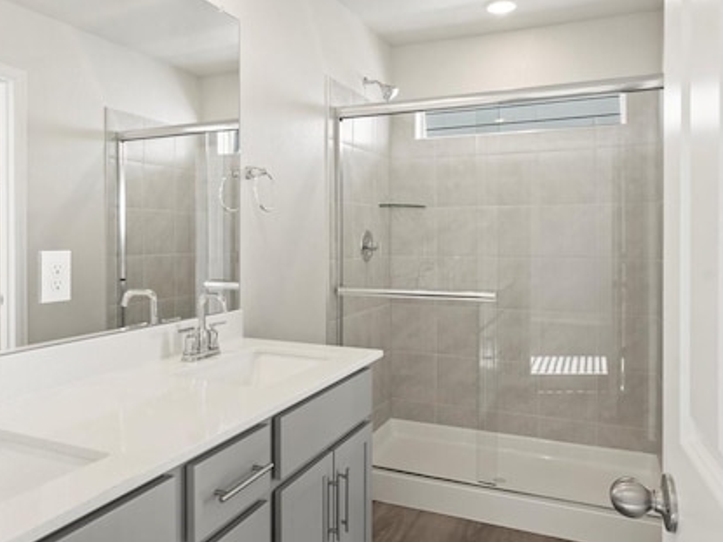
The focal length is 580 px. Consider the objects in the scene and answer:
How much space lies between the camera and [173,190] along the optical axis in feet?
6.33

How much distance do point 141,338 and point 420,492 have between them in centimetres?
167

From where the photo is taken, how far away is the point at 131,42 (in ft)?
5.75

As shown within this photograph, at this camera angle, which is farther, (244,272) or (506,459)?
(506,459)

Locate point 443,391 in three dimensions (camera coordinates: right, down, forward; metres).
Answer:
(0.46, 0.67, 3.33)

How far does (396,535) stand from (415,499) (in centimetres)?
29

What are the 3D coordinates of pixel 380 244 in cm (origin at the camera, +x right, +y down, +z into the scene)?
(11, -15, 326)

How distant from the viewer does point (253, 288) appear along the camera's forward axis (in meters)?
2.32

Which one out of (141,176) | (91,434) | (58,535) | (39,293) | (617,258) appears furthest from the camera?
(617,258)

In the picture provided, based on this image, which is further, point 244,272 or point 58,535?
point 244,272

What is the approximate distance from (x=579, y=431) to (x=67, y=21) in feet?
9.73

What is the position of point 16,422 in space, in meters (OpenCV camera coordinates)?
(-0.73, 0.32, 1.23)

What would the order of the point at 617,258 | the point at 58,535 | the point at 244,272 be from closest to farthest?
the point at 58,535 < the point at 244,272 < the point at 617,258

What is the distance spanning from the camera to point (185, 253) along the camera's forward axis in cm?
199

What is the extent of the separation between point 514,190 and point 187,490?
2405 millimetres

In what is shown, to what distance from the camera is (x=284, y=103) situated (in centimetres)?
251

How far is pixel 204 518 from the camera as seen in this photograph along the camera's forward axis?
3.85ft

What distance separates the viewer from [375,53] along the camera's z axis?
11.5ft

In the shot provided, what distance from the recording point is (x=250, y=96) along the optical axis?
2.25m

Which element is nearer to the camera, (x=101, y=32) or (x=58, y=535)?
(x=58, y=535)

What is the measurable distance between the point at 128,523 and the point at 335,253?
208 centimetres

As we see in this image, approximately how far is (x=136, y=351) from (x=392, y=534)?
1.49 metres

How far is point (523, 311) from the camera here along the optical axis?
10.2 ft
